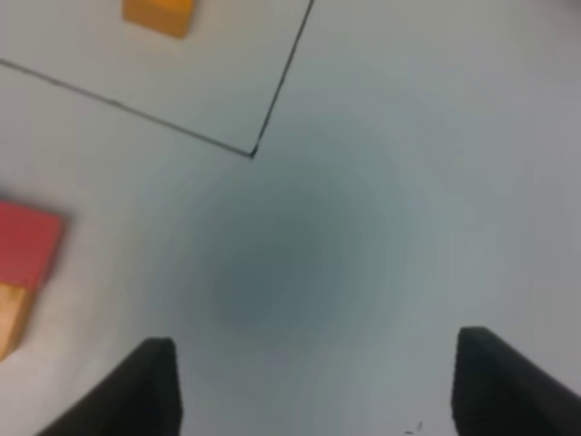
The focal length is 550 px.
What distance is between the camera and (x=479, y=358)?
103 mm

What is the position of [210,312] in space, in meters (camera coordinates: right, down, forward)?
(-0.055, 0.063, 0.371)

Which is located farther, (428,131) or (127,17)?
(428,131)

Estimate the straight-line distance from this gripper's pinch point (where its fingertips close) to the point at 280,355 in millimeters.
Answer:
271

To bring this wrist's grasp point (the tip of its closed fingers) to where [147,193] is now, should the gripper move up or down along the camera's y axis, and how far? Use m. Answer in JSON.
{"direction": "up", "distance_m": 0.047}

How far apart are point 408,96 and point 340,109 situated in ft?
0.188

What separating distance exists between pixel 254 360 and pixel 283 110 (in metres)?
0.176

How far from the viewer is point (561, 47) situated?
46.9 centimetres

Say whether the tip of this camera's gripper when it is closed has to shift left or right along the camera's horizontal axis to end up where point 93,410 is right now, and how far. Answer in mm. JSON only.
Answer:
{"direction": "left", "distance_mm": 34}

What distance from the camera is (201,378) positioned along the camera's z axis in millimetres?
366

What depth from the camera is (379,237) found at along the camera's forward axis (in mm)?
411

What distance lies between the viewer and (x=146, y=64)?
14.54 inches

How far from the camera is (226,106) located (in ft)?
1.258

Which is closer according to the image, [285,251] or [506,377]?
[506,377]

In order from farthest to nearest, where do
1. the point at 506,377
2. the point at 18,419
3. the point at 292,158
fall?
the point at 292,158
the point at 18,419
the point at 506,377

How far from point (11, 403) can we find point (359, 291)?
236 mm

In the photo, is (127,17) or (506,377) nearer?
(506,377)

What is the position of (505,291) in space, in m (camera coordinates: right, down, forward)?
(0.168, 0.057, 0.439)

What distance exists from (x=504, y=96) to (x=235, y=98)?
0.220 m

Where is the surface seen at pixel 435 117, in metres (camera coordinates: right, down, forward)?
(0.111, -0.078, 0.430)

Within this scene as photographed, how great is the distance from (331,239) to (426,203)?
0.082 meters

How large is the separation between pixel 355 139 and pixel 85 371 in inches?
9.50

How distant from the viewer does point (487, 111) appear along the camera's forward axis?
444 millimetres

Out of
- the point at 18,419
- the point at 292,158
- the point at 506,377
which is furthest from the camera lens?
the point at 292,158

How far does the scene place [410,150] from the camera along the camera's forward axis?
0.423m

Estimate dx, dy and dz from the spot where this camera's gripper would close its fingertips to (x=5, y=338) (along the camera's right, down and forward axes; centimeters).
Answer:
(-16.1, 3.6, 18.8)

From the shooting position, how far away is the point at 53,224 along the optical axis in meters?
0.316
